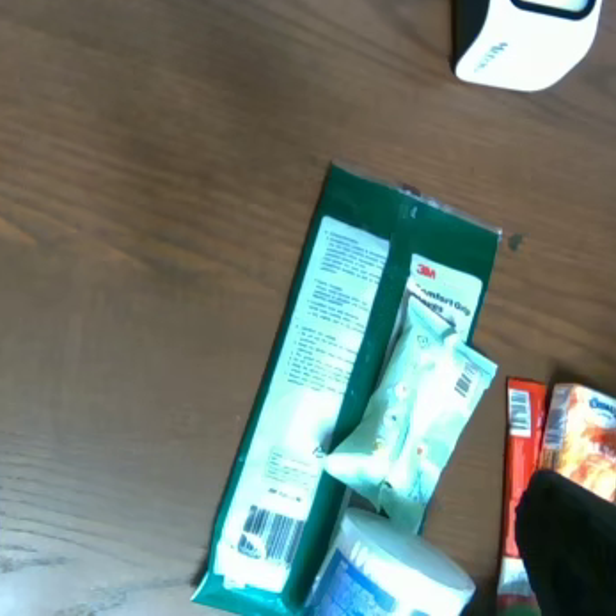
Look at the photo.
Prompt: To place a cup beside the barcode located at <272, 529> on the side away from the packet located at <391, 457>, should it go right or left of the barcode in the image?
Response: left

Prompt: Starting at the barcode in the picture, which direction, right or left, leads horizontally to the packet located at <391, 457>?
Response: right

